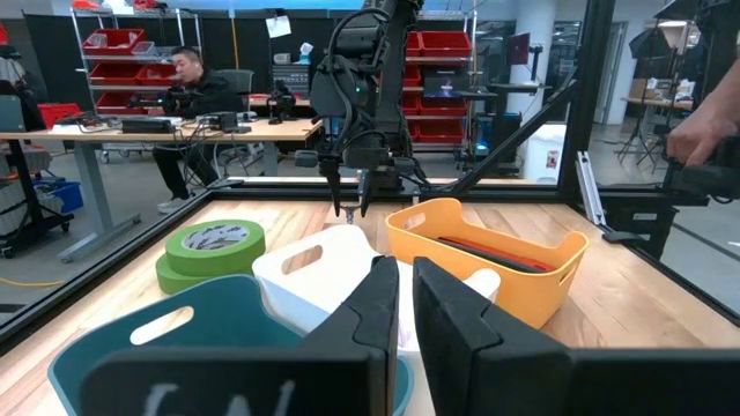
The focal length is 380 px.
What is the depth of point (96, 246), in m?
2.462
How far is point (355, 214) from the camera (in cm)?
70.2
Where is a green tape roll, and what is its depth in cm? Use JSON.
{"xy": [214, 249], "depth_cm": 44.9}
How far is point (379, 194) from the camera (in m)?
0.762
